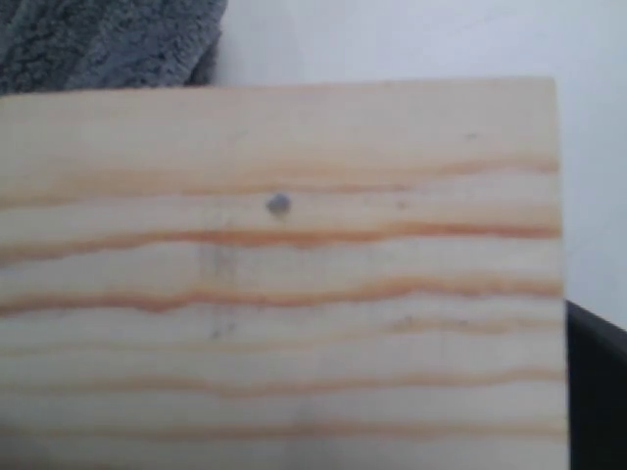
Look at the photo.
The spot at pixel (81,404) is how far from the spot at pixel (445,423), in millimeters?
About 48 mm

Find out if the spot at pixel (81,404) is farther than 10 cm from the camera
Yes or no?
No

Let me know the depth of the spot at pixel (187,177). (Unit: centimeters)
About 6.7 cm

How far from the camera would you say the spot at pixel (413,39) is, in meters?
About 0.148 m

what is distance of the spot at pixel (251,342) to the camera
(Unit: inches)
About 2.5 in

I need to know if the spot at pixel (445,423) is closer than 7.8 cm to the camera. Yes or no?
Yes

